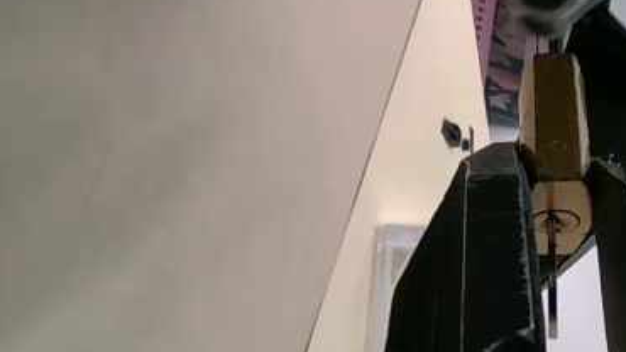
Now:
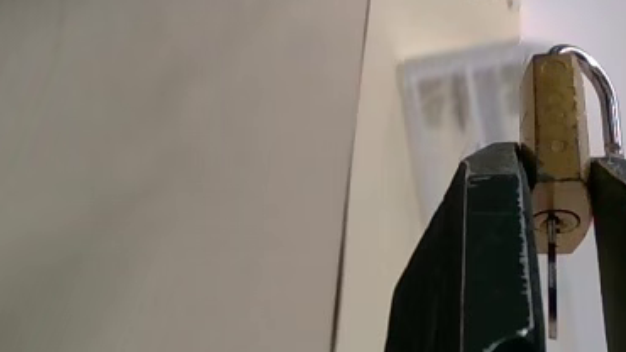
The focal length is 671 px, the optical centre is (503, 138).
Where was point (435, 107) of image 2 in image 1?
hidden
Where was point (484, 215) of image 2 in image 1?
on the gripper
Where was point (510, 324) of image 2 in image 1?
on the gripper
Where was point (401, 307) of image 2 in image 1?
on the gripper
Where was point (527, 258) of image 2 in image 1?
on the gripper
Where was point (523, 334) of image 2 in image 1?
on the gripper
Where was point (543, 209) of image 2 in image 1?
on the gripper
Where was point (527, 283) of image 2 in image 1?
on the gripper
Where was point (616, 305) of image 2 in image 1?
on the gripper
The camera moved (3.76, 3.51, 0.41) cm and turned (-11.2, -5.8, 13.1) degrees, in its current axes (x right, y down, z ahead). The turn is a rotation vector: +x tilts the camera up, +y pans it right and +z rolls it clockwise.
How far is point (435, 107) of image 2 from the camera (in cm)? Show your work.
Match in image 1: hidden, so can't triangulate
Depth ≈ 42.6 cm
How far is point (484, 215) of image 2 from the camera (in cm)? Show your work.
Match in image 1: it moves with the camera, so can't triangulate
Depth ≈ 7.5 cm
